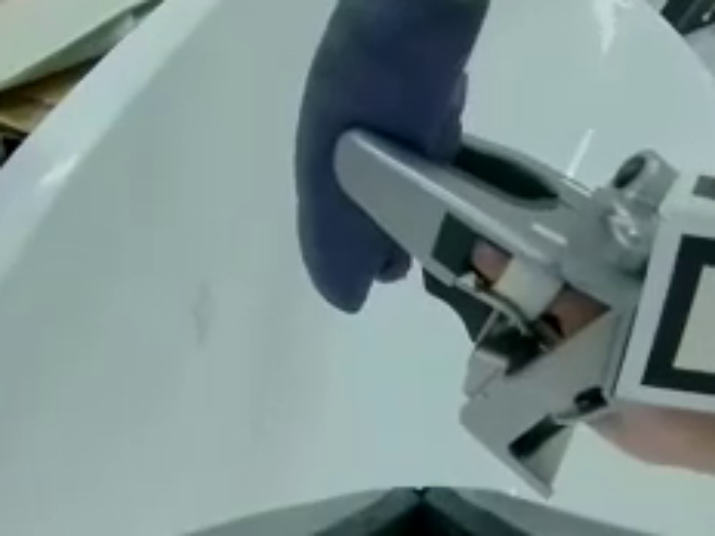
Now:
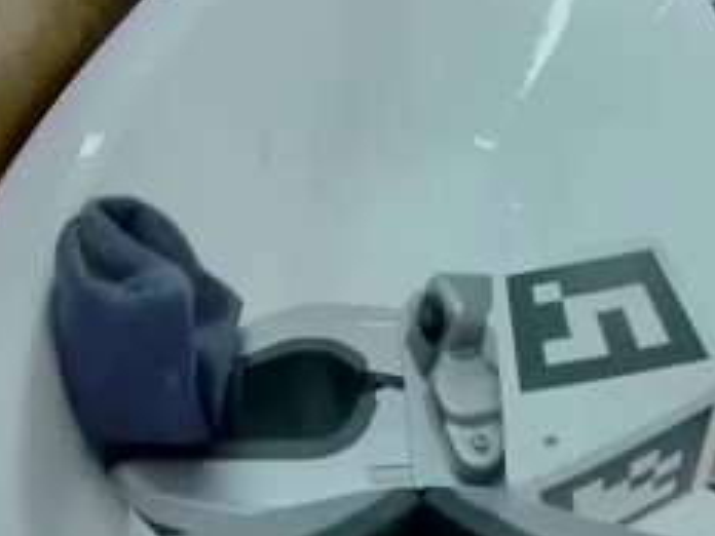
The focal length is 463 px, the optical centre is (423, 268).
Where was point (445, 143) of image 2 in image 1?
hidden
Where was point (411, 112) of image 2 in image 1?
hidden
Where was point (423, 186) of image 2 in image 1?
[403, 306]
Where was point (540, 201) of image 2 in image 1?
hidden
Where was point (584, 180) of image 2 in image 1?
hidden
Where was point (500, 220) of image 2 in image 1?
hidden
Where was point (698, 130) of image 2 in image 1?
hidden
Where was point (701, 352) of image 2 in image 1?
moved
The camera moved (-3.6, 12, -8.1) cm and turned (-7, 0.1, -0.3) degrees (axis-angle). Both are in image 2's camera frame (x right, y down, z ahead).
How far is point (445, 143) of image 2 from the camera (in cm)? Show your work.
Same point in image 1: hidden, so can't triangulate
Depth ≈ 90.1 cm
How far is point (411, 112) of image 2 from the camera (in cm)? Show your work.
Same point in image 1: hidden, so can't triangulate
Depth ≈ 87.3 cm
